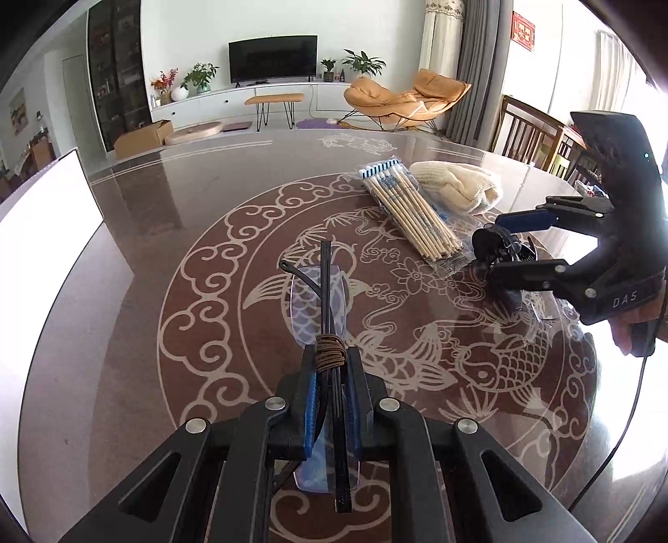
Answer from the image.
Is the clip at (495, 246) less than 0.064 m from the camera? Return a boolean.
false
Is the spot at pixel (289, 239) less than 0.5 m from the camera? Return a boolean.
true
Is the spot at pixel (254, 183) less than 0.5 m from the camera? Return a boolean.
true
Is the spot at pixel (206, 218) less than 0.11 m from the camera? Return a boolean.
false
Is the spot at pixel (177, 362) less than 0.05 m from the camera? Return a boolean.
false
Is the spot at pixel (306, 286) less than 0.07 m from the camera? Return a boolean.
false
